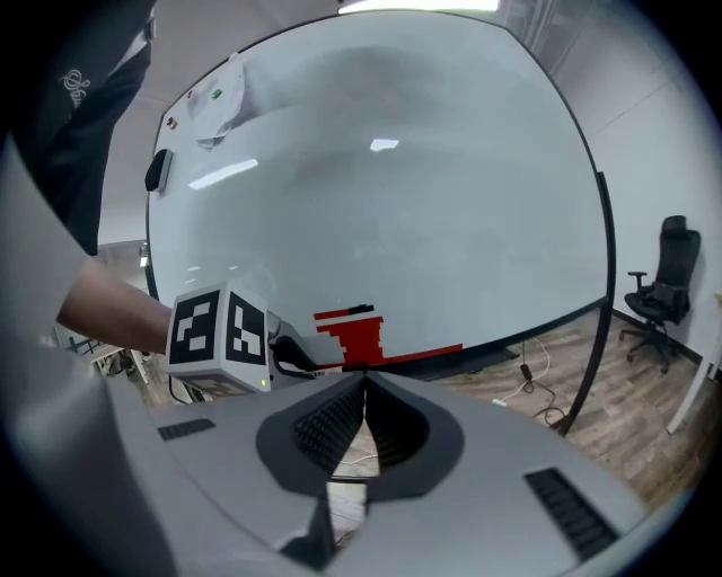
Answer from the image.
<question>I'm checking: the spot at pixel x=301, y=276 further than 0.6 meters from the camera? Return a boolean.</question>
<answer>false</answer>
<question>I'd like the distance from the camera to the spot at pixel x=397, y=301. Answer in a sentence.</question>
<answer>The spot at pixel x=397, y=301 sits about 0.246 meters away.</answer>
<question>Check: the spot at pixel x=245, y=182 nearer than 0.13 meters to camera? Return a boolean.</question>
<answer>false</answer>
<question>Using depth, how far is the spot at pixel x=403, y=139 from the spot at pixel x=271, y=186? Tell me briefly.</question>
<answer>Somewhere around 0.217 meters.</answer>
<question>Tell me how far into the scene the spot at pixel x=403, y=139 sits, measured from the camera. Answer in a sentence.</question>
<answer>I'd estimate 0.203 meters.</answer>
